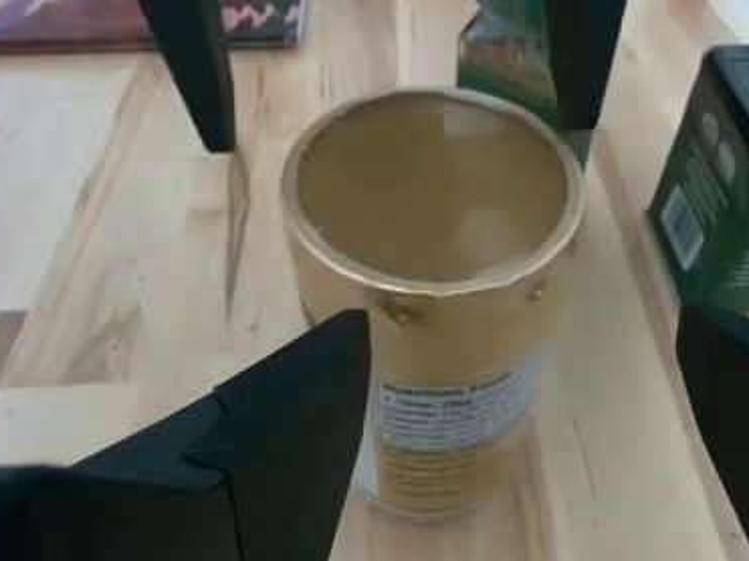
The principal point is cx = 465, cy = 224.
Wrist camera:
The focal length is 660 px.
- Taking the point where the gripper's fingers meet when closed as the origin, give the x, y, z location of the green-lidded jar in millimeters along the camera axes, x right, y down, z forward.
= (4, -80, 89)
